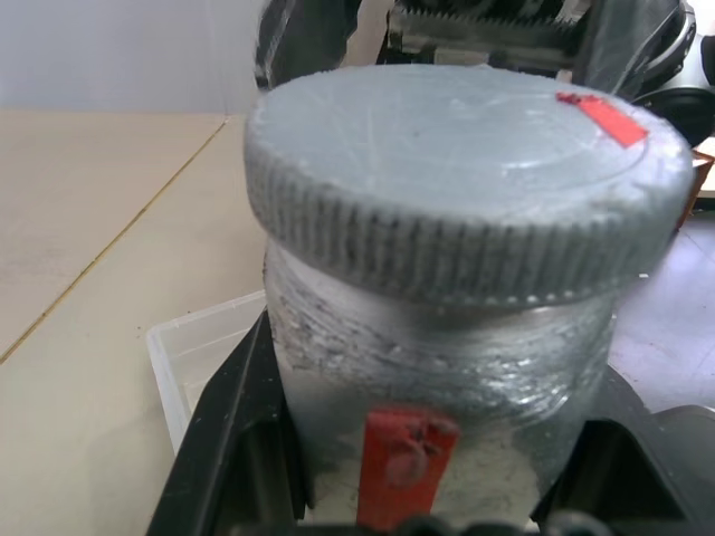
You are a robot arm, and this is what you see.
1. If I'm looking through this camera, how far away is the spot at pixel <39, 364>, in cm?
About 27.4 centimetres.
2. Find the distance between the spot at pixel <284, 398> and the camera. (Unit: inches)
About 2.5 inches.
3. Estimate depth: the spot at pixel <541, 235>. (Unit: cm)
About 4.7 centimetres.
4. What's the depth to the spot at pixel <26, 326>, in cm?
About 30.3 centimetres.
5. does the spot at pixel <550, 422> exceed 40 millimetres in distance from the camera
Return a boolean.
True
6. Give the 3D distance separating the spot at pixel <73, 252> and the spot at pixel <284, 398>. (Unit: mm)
About 392 millimetres.
